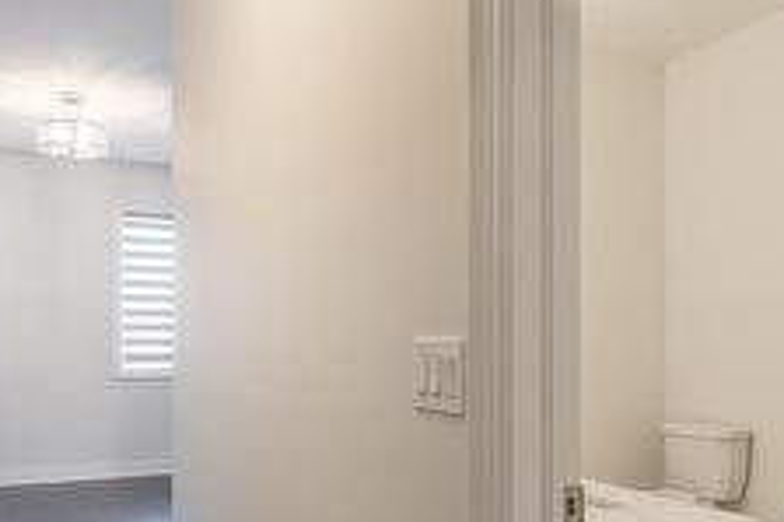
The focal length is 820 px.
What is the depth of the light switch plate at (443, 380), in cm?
130.7
